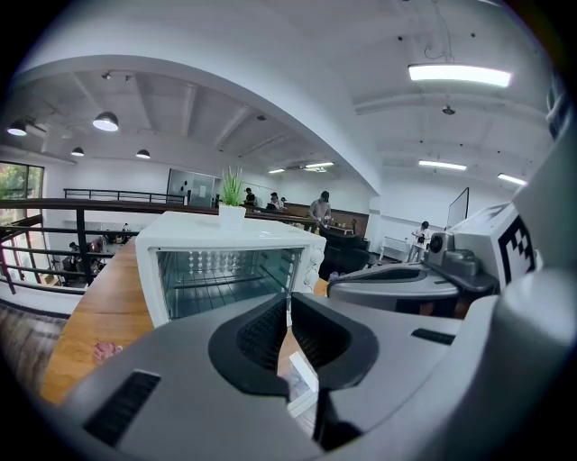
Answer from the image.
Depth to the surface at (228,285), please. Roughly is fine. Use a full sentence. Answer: From the viewpoint of this photo, the surface at (228,285) is 0.4 m away.
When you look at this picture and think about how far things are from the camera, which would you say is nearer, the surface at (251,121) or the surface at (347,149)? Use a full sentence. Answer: Of the surface at (251,121) and the surface at (347,149), the shallower in depth is the surface at (347,149).
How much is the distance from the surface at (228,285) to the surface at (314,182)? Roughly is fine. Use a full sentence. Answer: From the surface at (228,285) to the surface at (314,182) it is 5.5 m.
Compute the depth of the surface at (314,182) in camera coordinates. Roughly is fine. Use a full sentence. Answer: The surface at (314,182) has a depth from the camera of 5.4 m.
